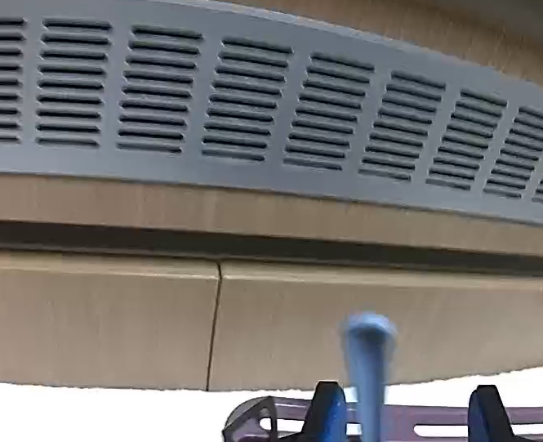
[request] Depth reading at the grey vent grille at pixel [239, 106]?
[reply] 212 millimeters.
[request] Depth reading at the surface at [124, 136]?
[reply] 210 millimeters.
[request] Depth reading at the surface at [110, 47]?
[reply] 188 millimeters.
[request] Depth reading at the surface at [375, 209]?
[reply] 253 millimeters.
